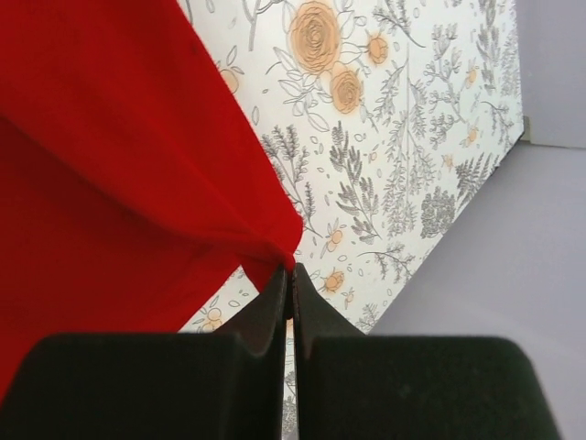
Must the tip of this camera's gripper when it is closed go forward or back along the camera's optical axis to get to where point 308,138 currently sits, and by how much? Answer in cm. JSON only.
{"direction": "forward", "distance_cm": 8.2}

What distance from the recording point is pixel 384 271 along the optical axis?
0.328 metres

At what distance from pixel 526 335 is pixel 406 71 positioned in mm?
255

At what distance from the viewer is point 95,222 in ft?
0.531

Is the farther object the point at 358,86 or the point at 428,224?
the point at 428,224

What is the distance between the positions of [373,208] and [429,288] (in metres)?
0.157

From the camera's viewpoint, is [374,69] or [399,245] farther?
[399,245]

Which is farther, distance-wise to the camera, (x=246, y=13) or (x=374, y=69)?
(x=374, y=69)

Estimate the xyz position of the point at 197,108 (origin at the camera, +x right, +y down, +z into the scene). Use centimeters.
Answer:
(-4.5, -5.4, 16.9)

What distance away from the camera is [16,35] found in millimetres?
127

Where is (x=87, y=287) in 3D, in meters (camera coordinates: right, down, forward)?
(-0.097, 0.030, 0.168)

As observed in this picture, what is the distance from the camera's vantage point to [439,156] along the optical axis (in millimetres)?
332

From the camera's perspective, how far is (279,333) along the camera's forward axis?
7.9cm

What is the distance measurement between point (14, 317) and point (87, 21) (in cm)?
13.0

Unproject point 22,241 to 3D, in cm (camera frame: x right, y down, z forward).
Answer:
(-11.3, 0.7, 14.9)

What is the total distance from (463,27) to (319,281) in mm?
245

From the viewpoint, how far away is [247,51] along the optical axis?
19.0 centimetres

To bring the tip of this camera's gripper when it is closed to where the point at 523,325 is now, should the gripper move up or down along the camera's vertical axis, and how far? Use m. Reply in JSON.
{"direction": "down", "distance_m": 0.075}

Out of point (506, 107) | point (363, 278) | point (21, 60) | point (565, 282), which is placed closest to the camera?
point (21, 60)

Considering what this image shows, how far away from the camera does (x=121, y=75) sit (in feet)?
0.489

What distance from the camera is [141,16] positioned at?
5.75 inches

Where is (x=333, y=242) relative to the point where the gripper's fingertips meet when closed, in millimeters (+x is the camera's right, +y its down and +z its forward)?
(32, -5, 126)

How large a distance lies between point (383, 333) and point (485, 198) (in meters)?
0.212

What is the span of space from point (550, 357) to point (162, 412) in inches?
14.61

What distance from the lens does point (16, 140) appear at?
0.139 metres

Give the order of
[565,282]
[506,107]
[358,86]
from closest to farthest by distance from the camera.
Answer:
[358,86], [565,282], [506,107]

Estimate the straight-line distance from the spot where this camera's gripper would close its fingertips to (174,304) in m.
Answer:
0.082
